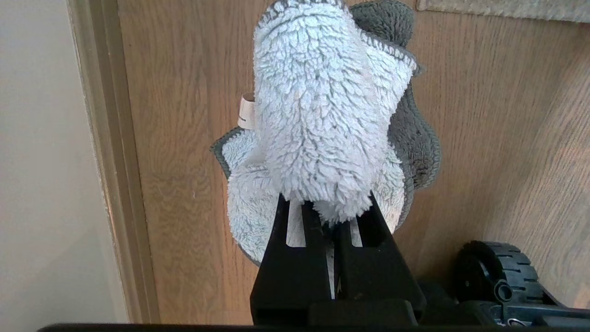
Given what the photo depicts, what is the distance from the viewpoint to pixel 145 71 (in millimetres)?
425

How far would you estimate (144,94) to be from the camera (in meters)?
0.438

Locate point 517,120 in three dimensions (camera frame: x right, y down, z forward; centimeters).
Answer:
(33.9, -7.8, 45.3)

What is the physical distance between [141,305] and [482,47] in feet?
2.276

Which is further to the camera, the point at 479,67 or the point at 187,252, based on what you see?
the point at 187,252

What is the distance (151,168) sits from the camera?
0.485 m

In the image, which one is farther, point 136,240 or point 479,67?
point 136,240

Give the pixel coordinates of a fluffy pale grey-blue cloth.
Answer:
(317, 115)

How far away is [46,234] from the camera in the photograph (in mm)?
334

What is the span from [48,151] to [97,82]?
10.5 cm

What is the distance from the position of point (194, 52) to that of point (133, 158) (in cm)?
18.9

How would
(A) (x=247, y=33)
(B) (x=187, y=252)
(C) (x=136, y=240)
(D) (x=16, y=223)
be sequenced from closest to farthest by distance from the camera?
(D) (x=16, y=223)
(A) (x=247, y=33)
(C) (x=136, y=240)
(B) (x=187, y=252)

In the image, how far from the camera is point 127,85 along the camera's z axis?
16.98 inches

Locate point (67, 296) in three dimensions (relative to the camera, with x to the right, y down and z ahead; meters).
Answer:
(-0.286, 0.158, 0.378)

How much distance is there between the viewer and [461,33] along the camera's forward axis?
406 millimetres

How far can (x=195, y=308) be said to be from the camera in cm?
60.9

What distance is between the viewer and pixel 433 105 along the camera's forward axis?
0.446 m

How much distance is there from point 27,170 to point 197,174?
0.724 feet
